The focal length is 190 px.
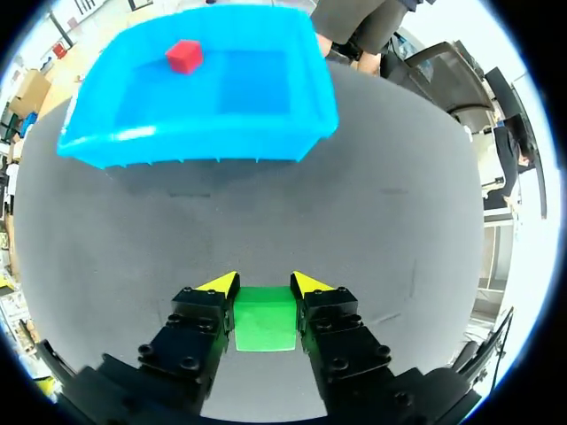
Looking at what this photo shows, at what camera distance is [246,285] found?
0.494ft

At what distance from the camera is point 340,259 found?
0.164 metres

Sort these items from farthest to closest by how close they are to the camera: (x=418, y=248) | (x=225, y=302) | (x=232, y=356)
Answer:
(x=418, y=248) > (x=232, y=356) > (x=225, y=302)

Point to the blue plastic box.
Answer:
(205, 142)

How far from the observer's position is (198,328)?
60 millimetres

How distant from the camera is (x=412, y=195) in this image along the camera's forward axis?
0.183 metres

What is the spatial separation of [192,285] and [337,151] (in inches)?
7.30

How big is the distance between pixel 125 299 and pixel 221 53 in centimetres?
29.7

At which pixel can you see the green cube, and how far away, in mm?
(264, 317), 84 mm

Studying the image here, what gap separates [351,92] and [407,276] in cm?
23.6

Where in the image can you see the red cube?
(184, 56)

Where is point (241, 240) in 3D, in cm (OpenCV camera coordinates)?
(-2.6, 2.8, 15.4)

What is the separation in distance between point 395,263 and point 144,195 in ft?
0.881

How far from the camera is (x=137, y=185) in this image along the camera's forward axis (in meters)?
0.143

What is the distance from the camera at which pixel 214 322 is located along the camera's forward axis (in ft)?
0.216

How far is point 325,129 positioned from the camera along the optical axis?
9.5 centimetres

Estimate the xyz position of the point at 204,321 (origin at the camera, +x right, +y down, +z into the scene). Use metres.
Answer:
(-0.029, 0.049, 0.065)

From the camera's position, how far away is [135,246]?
0.454 ft

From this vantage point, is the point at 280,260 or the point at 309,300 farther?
the point at 280,260

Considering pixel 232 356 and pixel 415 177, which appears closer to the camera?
pixel 232 356
